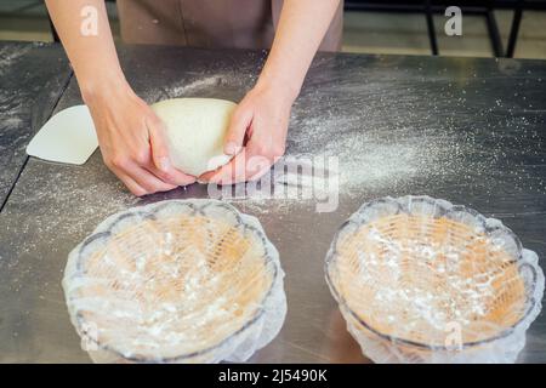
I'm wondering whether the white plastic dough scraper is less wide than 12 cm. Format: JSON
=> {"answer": true}
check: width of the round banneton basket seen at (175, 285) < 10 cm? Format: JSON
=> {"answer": false}
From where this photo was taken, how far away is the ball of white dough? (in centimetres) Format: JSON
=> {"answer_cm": 116.3}
